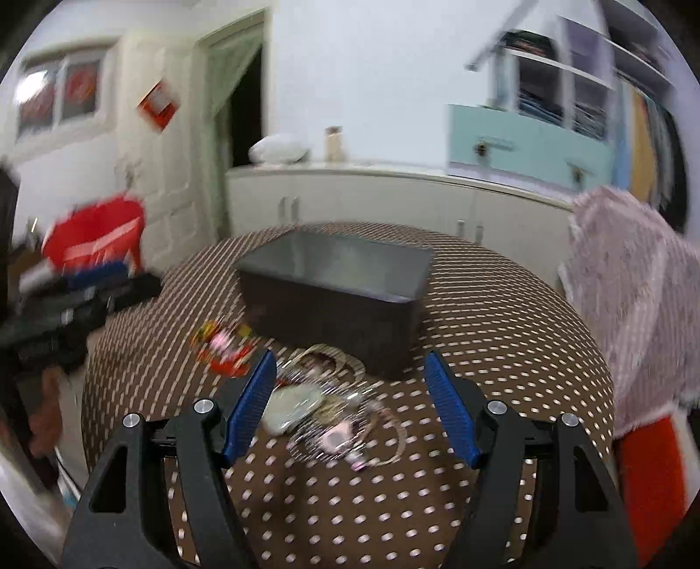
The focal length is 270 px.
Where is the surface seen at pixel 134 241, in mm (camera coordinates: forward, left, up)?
(742, 780, 161)

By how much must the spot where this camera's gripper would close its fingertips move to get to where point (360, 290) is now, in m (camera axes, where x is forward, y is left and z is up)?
(0.032, -0.006, 0.033)

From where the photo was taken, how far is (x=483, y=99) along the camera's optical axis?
0.98 metres

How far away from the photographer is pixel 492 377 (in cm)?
17.9

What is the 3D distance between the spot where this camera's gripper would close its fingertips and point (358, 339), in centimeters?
4.6

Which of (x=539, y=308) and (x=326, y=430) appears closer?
(x=326, y=430)

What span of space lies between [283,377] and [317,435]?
5.4cm

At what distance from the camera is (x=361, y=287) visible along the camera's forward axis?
0.17m

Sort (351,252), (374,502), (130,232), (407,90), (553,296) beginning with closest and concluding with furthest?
1. (374,502)
2. (351,252)
3. (553,296)
4. (130,232)
5. (407,90)

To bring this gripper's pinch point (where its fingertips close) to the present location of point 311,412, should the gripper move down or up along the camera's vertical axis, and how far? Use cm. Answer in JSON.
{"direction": "down", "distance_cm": 4.1}

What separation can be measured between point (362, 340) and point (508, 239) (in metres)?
0.91

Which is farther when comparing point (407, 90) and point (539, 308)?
point (407, 90)

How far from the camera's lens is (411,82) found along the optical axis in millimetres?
1082

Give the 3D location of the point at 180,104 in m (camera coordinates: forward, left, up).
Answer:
(1.425, 1.299, 1.392)

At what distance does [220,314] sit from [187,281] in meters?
0.11

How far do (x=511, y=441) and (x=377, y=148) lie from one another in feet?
4.93

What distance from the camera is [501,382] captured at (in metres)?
0.17

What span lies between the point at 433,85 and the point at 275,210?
1026 millimetres

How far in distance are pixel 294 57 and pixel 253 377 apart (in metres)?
1.85

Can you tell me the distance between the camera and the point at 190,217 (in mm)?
1919

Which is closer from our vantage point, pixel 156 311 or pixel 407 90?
pixel 156 311

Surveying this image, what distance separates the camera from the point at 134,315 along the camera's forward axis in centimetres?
23.9

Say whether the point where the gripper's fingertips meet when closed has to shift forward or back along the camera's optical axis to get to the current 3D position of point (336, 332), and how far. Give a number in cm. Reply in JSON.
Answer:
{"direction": "forward", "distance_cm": 5.1}

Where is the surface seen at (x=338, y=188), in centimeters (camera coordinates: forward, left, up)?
(102.9, 4.1, 38.5)

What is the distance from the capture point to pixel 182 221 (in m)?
1.82

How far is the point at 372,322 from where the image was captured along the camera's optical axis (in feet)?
0.54

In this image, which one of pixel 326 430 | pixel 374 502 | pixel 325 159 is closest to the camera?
pixel 374 502
